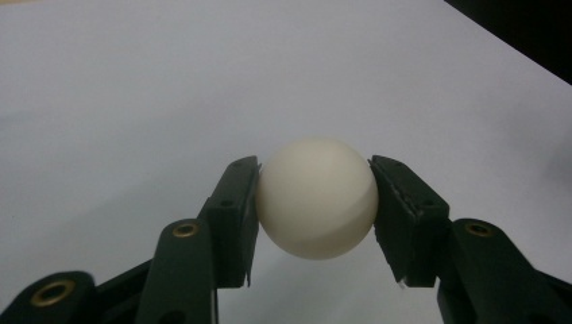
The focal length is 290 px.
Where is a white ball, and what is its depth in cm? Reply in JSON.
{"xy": [316, 192], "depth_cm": 7.0}
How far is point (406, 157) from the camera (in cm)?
24.5
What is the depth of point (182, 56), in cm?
25.0
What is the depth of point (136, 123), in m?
0.204
